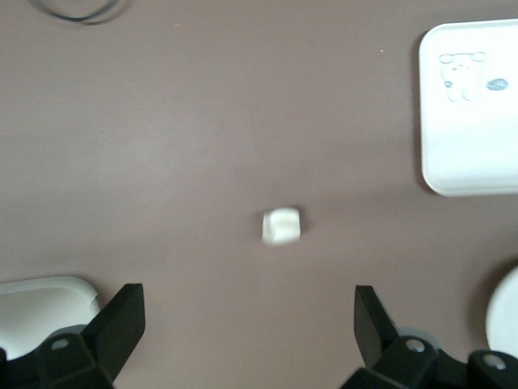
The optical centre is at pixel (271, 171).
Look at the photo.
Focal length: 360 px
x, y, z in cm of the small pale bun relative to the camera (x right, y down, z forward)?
(1.4, 7.3, 48.0)
